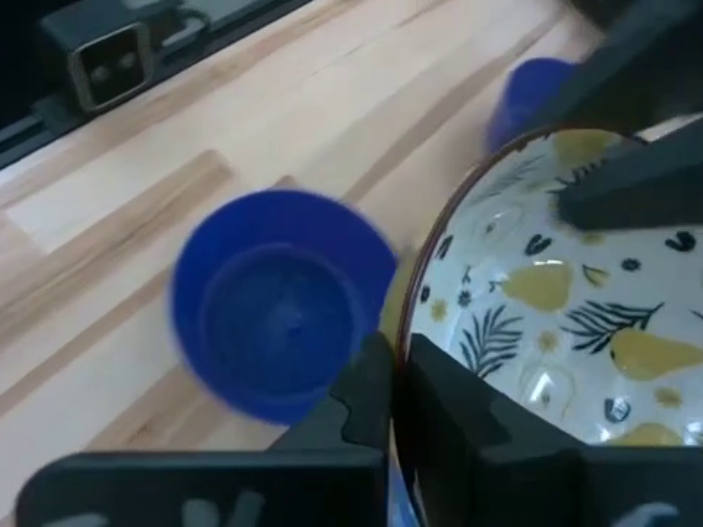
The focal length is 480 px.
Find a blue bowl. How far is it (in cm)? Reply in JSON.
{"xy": [284, 268], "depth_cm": 27.5}
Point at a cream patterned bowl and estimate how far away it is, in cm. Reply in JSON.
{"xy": [588, 316], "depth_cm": 15.2}
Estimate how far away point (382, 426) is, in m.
0.07
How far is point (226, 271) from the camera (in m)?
0.26
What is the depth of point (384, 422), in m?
0.07
